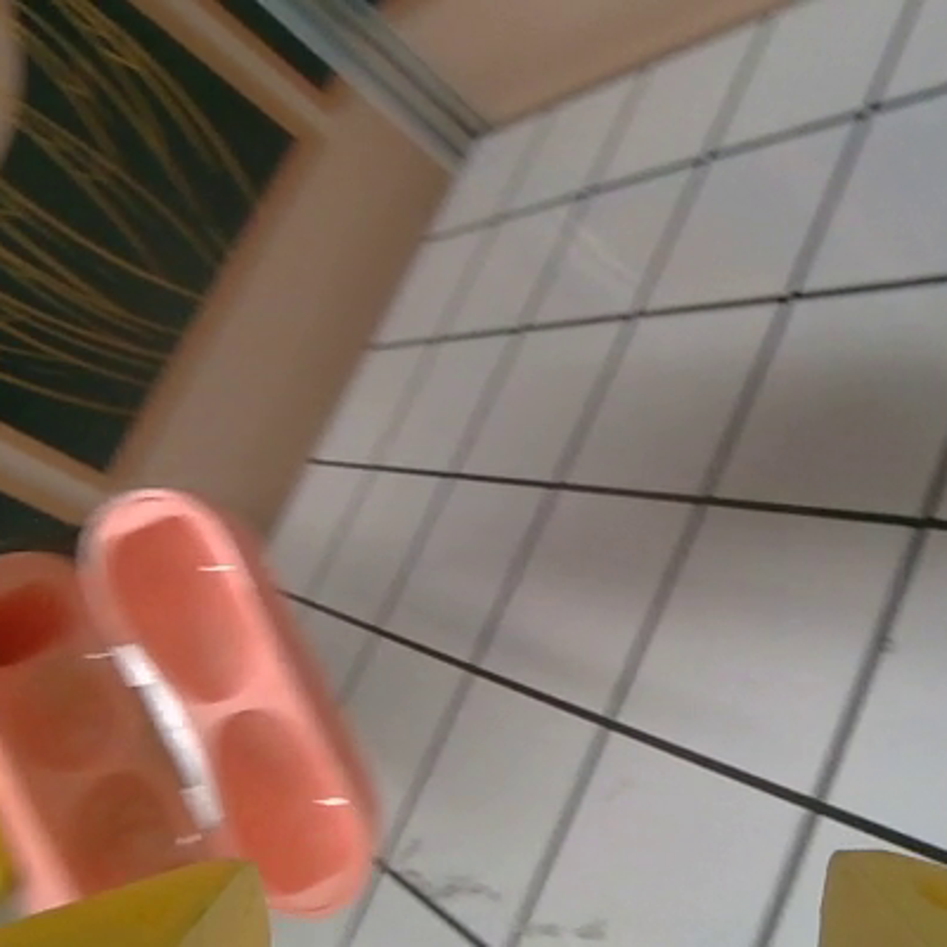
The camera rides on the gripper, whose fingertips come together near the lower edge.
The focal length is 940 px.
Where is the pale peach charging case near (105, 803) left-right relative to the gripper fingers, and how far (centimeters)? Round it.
left: 6 centimeters
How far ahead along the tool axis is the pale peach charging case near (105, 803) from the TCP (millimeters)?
approximately 24 millimeters
